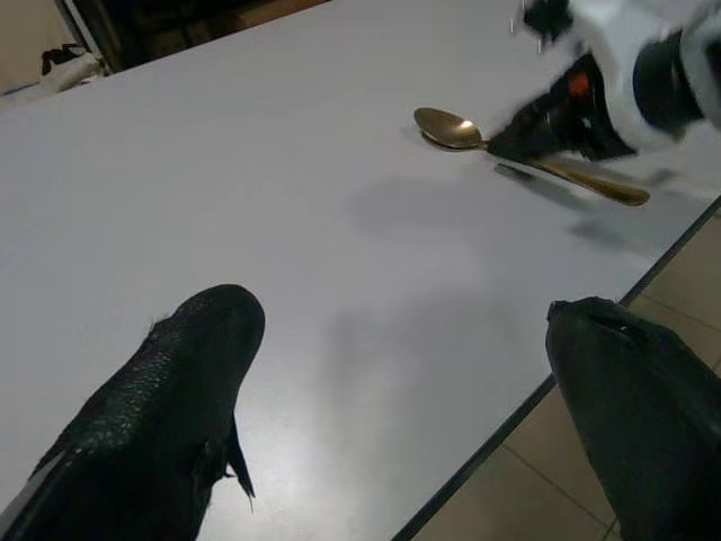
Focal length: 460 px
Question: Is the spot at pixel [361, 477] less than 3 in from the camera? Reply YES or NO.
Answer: NO

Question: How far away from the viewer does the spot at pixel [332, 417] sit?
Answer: ~22.6 cm

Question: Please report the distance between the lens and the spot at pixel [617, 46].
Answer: ~22.2 cm

